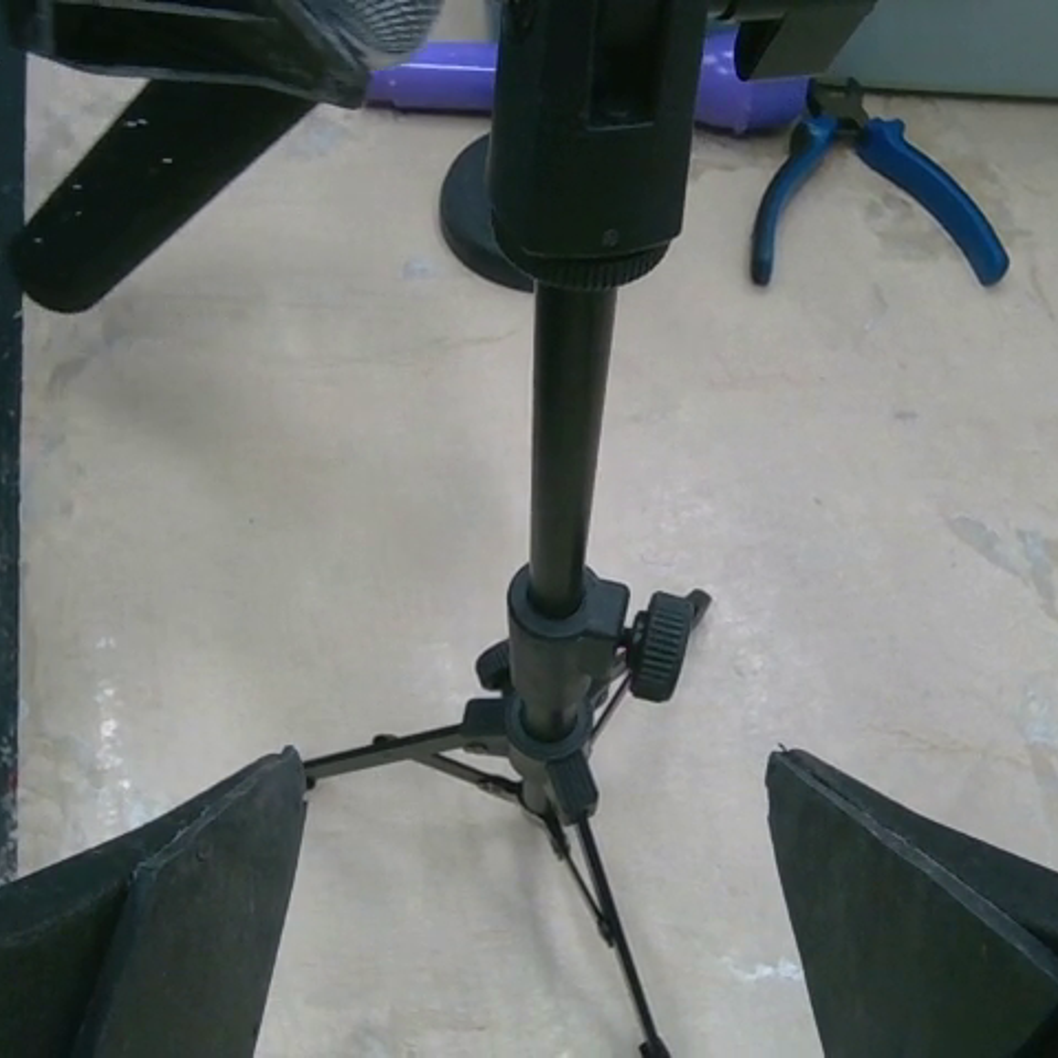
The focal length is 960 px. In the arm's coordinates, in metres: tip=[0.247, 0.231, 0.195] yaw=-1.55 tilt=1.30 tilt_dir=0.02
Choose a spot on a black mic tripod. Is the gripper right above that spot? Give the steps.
Black mic tripod: pixel (567, 505)
Going straight down, the gripper lands at: (524, 964)
Offset right in the image ~ 0.006 m
Offset up in the image ~ 0.040 m
Image right, in the arm's axes = (cos(yaw), sin(yaw)) = (cos(-1.55), sin(-1.55)) = (0.021, -1.000)
Image up, in the arm's axes = (-sin(yaw), cos(yaw)) = (1.000, 0.021)
Move = offset right * image right + offset up * image up = 0.006 * (0.021, -1.000) + 0.040 * (1.000, 0.021) = (0.040, -0.005) m
Target = tip + move = (0.247, 0.231) + (0.040, -0.005) = (0.287, 0.226) m
Distance to move = sqrt(0.040**2 + (-0.005)**2) = 0.040 m
Lined up (within 0.02 m)? 0.040 >= 0.02, so no
